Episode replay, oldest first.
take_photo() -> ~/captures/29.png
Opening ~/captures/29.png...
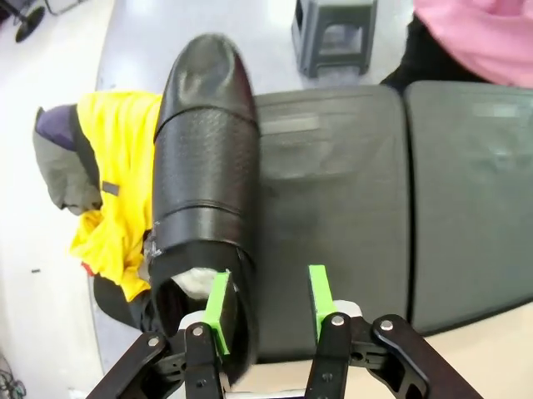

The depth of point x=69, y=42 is 1.559m.
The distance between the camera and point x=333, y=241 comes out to 0.258m.
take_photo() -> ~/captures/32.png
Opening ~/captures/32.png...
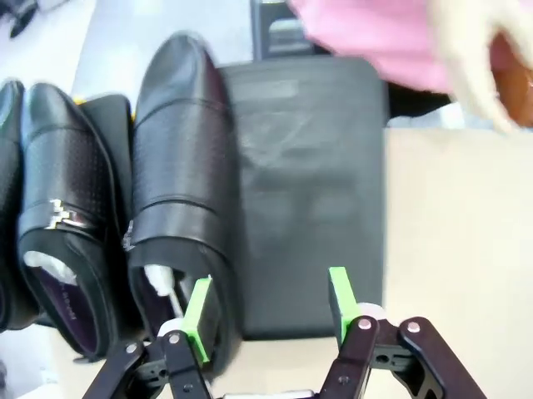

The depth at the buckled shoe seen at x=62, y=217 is 0.191m.
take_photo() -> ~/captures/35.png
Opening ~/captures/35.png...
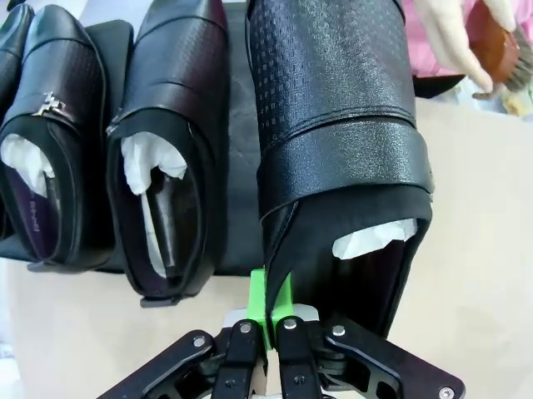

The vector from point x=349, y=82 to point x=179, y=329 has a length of 0.323m.
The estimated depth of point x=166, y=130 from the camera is 0.161m.
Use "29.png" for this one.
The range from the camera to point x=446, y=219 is 0.250m.
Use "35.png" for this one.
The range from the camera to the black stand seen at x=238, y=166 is 0.258m.
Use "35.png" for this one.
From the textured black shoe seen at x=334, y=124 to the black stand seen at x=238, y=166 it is 0.171m.
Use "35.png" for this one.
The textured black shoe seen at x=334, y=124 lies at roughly 0.093m from the camera.
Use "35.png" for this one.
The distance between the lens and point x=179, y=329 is 0.322m.
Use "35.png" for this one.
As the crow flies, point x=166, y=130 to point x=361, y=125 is 0.113m.
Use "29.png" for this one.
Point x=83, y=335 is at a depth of 1.300m.
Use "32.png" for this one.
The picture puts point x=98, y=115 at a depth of 0.248m.
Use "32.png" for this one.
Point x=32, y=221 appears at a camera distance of 0.184m.
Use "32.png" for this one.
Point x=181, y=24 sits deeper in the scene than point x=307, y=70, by 1.216m.
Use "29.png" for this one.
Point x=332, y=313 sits 0.104m from the camera.
